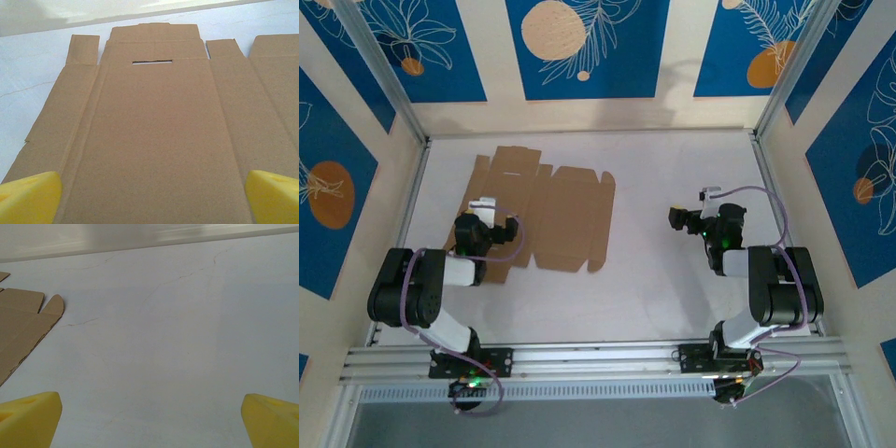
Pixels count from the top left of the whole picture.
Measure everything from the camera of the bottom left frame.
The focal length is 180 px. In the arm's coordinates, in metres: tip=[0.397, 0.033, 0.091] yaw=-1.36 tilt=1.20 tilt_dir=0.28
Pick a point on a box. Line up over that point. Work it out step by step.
Box: at (28, 324)
Where the gripper would land: (168, 438)
Offset right in the image ≈ -0.218 m
Offset up in the image ≈ 0.172 m
Image right, in the arm's axes = (cos(yaw), sin(yaw)) = (cos(-1.36), sin(-1.36)) = (0.209, -0.978)
Image up, in the arm's axes = (-sin(yaw), cos(yaw)) = (0.978, 0.209)
Move = offset right × image right + offset up × image up = -0.218 × (0.209, -0.978) + 0.172 × (0.978, 0.209) = (0.123, 0.249) m
Target = tip + move = (0.397, 0.033) + (0.123, 0.249) = (0.520, 0.282) m
Length of the move = √(0.123² + 0.249²) = 0.278 m
Lined up already (within 0.02 m)? 0.278 ≥ 0.02, so no
